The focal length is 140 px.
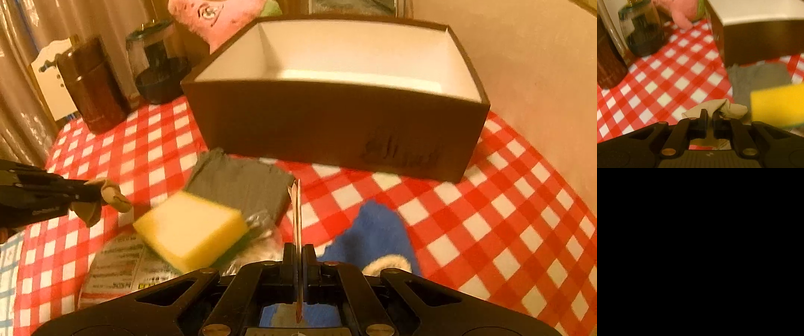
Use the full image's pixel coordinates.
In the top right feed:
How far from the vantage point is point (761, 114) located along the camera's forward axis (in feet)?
0.63

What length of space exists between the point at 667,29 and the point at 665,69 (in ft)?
0.68

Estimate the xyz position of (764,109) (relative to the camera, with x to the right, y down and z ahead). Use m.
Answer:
(0.098, 0.040, 0.194)

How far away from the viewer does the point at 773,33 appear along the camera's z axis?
25.0 centimetres

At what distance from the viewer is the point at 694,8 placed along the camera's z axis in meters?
0.41

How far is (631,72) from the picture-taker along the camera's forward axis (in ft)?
1.20

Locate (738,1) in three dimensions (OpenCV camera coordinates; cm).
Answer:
(13.0, -28.8, 40.9)

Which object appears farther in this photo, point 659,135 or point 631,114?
point 631,114

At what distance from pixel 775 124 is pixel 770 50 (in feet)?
0.61

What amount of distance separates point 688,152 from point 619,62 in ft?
1.20

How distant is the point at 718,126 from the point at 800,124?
0.16 meters

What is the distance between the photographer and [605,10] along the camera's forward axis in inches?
32.49

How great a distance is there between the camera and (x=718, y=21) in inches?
10.11

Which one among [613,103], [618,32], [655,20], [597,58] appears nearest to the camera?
[597,58]

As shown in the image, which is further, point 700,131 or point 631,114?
point 631,114

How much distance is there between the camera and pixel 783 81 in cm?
25.9

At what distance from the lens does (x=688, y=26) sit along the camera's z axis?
0.44m

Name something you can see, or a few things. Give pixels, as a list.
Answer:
- dark glass jar (643, 29)
- beige cloth (728, 108)
